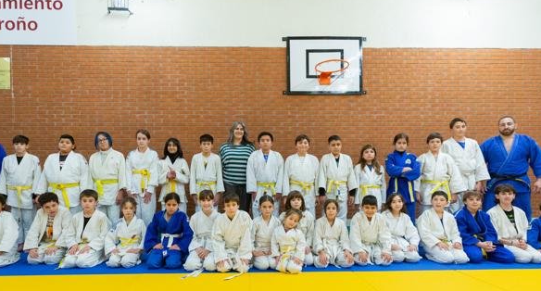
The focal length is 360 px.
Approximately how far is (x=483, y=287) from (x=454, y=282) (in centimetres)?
23

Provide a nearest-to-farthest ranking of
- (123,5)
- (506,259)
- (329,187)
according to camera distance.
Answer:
1. (506,259)
2. (329,187)
3. (123,5)

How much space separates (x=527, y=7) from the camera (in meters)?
6.53

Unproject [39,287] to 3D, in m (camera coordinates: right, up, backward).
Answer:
(-2.14, -1.32, -3.29)

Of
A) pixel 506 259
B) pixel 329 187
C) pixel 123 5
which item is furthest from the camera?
pixel 123 5

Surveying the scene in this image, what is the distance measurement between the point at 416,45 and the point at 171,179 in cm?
469

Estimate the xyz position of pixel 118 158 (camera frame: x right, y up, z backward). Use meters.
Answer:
(-2.08, -0.18, -4.88)

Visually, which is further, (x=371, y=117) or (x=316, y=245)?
(x=371, y=117)

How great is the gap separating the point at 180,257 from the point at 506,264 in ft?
12.0

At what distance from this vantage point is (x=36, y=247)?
13.8 feet

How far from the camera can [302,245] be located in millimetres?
3956

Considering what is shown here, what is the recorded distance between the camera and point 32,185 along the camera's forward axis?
4.78 metres

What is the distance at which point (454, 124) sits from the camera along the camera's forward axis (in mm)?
5324

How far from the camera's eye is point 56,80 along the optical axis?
594 centimetres

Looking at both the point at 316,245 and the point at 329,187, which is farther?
the point at 329,187

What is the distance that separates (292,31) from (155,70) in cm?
242

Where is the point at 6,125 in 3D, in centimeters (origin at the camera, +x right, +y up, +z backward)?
(-434, 33, -585)

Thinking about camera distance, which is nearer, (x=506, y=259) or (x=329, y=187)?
(x=506, y=259)

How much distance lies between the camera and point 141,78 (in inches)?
239

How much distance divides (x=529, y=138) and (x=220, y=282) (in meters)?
4.67

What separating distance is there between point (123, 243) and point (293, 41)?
413 cm

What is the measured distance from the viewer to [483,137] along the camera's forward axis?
6425 millimetres

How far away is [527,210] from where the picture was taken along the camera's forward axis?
505 centimetres
